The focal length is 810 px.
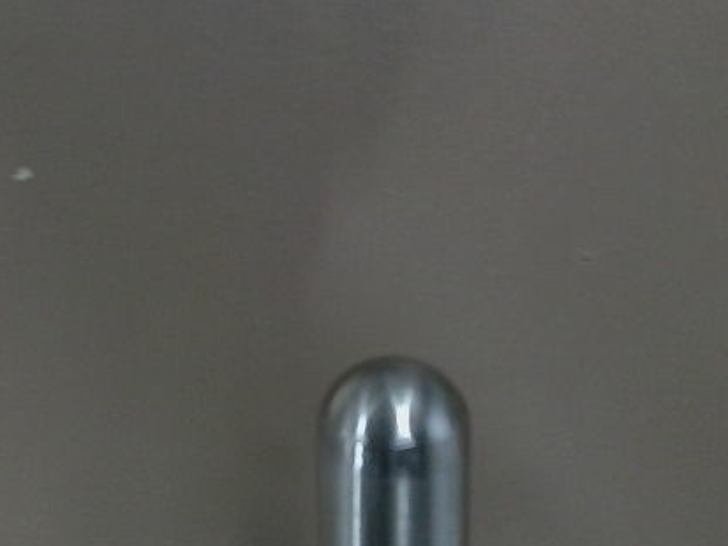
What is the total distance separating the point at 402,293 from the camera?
0.296m

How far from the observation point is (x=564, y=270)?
0.294 m

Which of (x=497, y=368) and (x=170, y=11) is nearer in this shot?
(x=170, y=11)

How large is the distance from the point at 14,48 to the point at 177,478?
0.168 m

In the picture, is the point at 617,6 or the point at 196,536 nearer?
the point at 617,6

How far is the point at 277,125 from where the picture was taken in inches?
11.24

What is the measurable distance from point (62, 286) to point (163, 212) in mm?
47

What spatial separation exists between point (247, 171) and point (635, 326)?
0.489 feet

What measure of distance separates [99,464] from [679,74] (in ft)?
0.828

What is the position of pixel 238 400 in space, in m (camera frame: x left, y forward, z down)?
(0.047, 0.302, 0.048)

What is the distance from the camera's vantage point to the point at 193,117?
28.5cm

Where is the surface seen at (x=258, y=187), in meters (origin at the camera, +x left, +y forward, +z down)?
(0.038, 0.289, -0.031)

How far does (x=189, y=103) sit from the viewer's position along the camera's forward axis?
0.284 metres

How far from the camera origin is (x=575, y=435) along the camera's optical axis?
0.995 ft

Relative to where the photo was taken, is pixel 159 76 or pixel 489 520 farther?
pixel 489 520

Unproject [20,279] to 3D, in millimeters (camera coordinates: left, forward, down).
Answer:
(127, 294, 2)

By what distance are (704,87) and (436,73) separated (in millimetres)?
92

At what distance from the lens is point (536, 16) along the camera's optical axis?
280 mm

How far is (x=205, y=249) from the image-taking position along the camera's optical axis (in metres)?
0.293

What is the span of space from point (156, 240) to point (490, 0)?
0.474 feet

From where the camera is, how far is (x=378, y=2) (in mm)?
279
